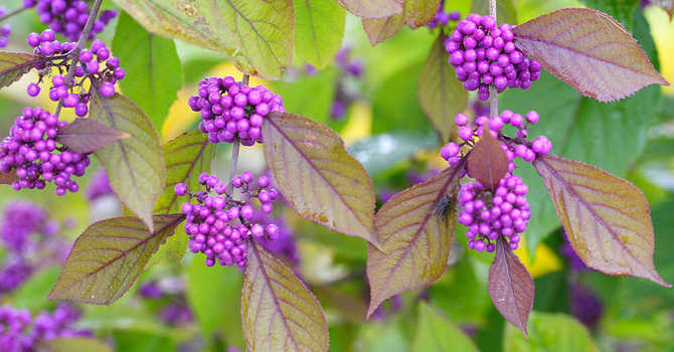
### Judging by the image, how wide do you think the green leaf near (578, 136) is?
~52 millimeters

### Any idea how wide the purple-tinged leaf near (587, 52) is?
~25 millimeters

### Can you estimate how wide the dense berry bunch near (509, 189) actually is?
~27 millimeters

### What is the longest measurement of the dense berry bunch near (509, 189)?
~42 millimeters

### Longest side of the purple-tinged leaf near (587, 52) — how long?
~50 millimeters

